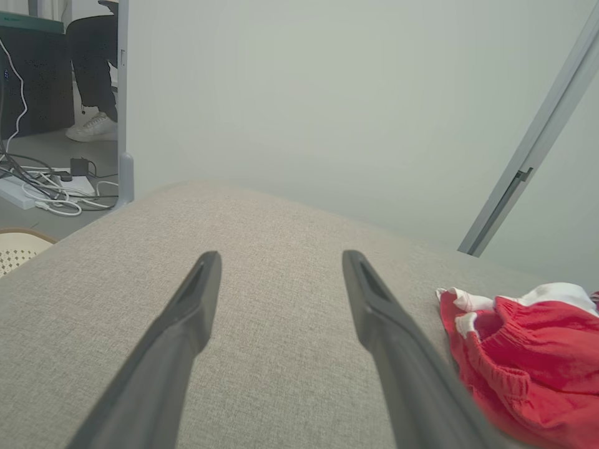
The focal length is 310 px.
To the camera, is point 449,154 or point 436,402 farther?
point 449,154

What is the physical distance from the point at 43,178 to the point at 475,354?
1388 millimetres

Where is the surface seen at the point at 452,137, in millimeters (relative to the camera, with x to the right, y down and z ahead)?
(340, -194, 695)

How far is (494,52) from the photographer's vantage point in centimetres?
62.5

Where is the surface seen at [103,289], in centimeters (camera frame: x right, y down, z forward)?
(-16.6, 5.5, 24.9)

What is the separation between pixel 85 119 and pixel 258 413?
2042 millimetres

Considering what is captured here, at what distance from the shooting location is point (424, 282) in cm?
36.5

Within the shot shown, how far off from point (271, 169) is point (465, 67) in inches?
18.74

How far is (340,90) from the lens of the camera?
0.69 m

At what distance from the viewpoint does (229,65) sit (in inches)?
27.58

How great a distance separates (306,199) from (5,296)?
63.8cm

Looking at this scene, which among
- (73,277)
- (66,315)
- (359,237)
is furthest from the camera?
(359,237)

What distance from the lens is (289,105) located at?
71.9 cm

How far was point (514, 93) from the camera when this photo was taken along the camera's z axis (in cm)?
64.7

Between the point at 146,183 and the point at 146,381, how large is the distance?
3.016ft

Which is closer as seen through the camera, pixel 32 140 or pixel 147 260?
pixel 147 260

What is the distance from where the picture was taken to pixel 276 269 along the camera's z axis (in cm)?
31.9

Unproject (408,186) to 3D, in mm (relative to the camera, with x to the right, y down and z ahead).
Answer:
(262, -90, 748)

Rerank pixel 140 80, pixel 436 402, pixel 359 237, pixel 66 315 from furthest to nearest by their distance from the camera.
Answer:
pixel 140 80 > pixel 359 237 > pixel 66 315 > pixel 436 402

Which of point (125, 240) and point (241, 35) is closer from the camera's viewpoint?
point (125, 240)

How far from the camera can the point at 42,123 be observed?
152.5 centimetres

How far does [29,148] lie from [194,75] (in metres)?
1.19

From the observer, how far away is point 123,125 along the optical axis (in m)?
0.80
